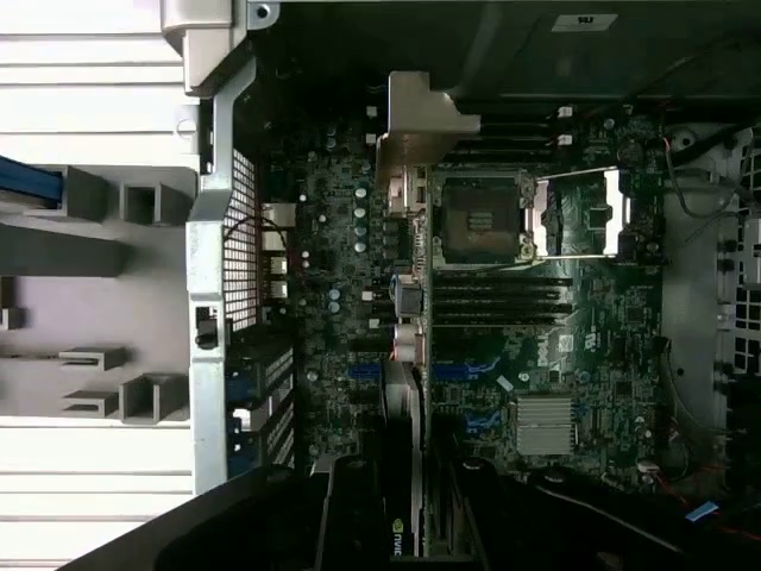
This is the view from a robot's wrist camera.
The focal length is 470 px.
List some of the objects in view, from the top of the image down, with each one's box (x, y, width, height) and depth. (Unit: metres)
- green motherboard: [265, 109, 398, 378], 0.362 m
- blue plastic part: [0, 156, 64, 49], 0.322 m
- blue plastic part: [433, 357, 68, 24], 0.360 m
- blue plastic part: [348, 364, 34, 17], 0.358 m
- blue plastic part: [225, 374, 33, 29], 0.250 m
- silver heatsink: [516, 395, 57, 61], 0.358 m
- blue plastic part: [466, 410, 35, 24], 0.363 m
- blue plastic part: [226, 416, 17, 19], 0.257 m
- blue plastic part: [227, 456, 31, 23], 0.247 m

